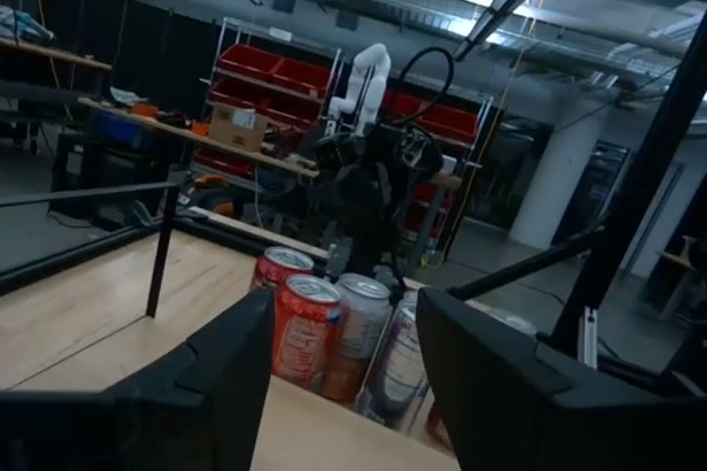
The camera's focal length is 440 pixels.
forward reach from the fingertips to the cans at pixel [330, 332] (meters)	0.250
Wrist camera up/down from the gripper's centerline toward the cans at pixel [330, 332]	down
